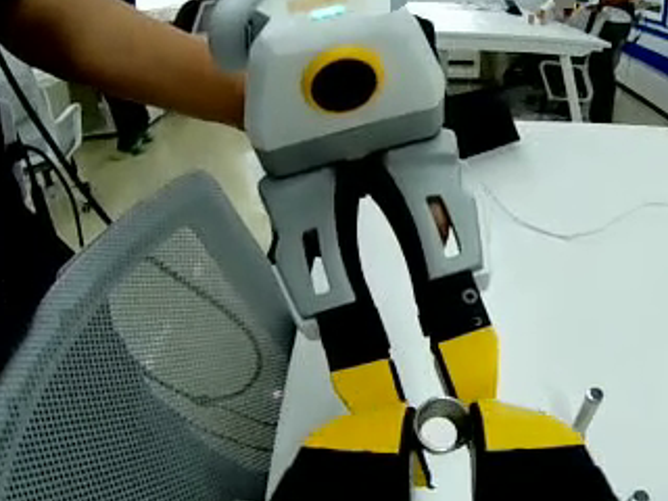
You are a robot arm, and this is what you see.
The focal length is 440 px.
What is the depth value of the point at (322, 163)? Tell me briefly.
17.6 cm.
What's the length of the vector from the point at (652, 197) to the point at (362, 399)? Answer in a sentence.
I'd say 59.7 cm.
Need depth of the point at (652, 197) from the camera. Answer in a sentence.
It's 51.8 cm away.
How far does the point at (203, 456) lie from the point of view of this shot? Tell me briefly.
30.8 cm from the camera.
How far are the point at (656, 410) and the point at (322, 163) from each other? Tell me briefly.
Close to 31.5 cm.
distance camera the point at (629, 99)
Tell me briefly.
Around 337.3 cm.
Looking at this photo, what's the depth of the point at (362, 399)? Answer in a sentence.
I'd estimate 14.7 cm.
